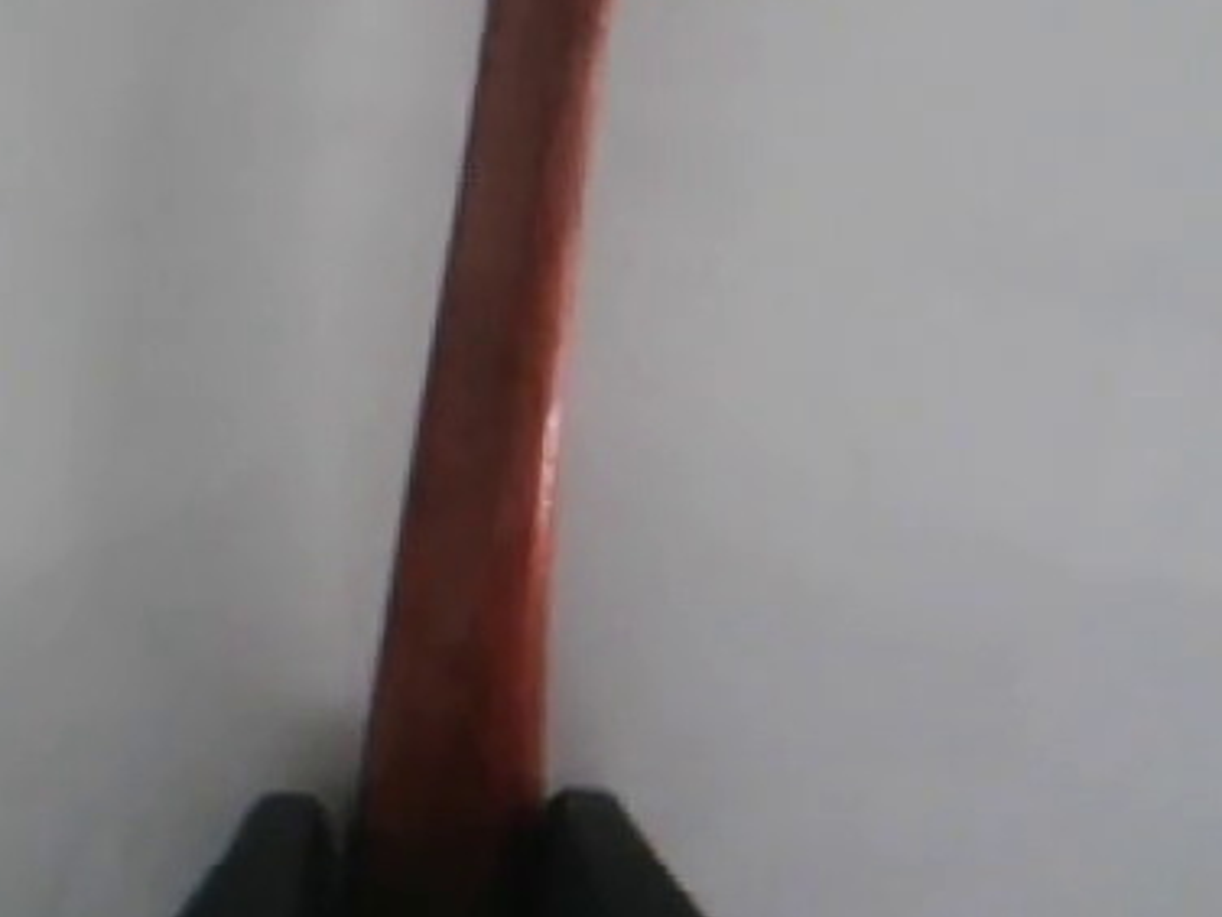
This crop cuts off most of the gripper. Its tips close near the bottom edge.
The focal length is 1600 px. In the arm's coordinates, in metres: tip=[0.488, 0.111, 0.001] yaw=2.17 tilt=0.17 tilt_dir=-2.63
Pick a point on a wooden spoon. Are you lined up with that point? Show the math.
Wooden spoon: pixel (505, 356)
Where the gripper would land: (441, 910)
Gap right in the image ≈ 0.003 m
Gap up in the image ≈ 0.042 m
Image right, in the arm's axes = (cos(yaw), sin(yaw)) = (cos(2.17), sin(2.17)) = (-0.564, 0.826)
Image up, in the arm's axes = (-sin(yaw), cos(yaw)) = (-0.826, -0.564)
Move = gap right × image right + gap up × image up = 0.003 × (-0.564, 0.826) + 0.042 × (-0.826, -0.564) = (-0.036, -0.021) m
New position = tip + move = (0.488, 0.111) + (-0.036, -0.021) = (0.452, 0.090) m
Length of the move = √((-0.036)² + (-0.021)²) = 0.042 m
Lined up (within 0.02 m)? 0.042 ≥ 0.02, so no
